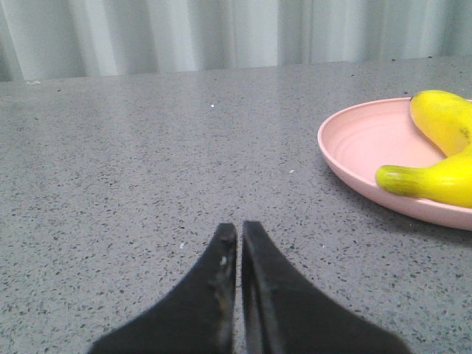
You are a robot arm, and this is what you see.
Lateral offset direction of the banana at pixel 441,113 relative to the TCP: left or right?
right

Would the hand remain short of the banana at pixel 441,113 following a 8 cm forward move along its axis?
Yes

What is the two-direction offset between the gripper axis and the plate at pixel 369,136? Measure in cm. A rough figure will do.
right by 13 / down by 3

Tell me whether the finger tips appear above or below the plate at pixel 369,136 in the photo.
Below

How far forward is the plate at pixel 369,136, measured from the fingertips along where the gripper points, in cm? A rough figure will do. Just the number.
24

